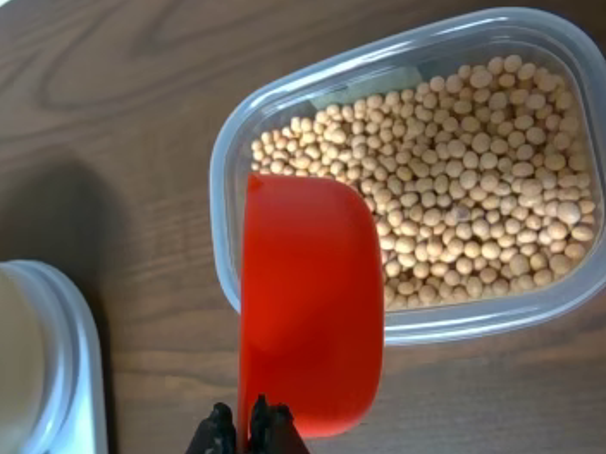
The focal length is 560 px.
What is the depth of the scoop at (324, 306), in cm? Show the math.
Physical span ≈ 2.7 cm
Edge pixels: (242, 305), (382, 308)
Span in the image = √((382 - 242)² + (308 - 305)²) = 140 px
Distance from the camera = focal length × physical span / span in the image = 560 × 2.7 / 140 = 10.8 cm
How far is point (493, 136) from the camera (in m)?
0.218
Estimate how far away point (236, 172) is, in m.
0.261
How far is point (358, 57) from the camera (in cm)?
22.9
